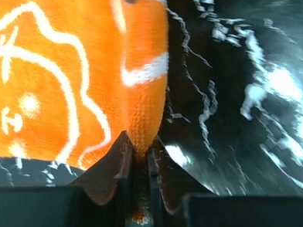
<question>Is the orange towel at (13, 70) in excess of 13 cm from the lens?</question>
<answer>yes</answer>
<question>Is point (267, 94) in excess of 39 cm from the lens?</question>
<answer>no</answer>
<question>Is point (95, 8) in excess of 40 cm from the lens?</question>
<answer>no</answer>
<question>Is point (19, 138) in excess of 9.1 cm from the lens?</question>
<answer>yes</answer>
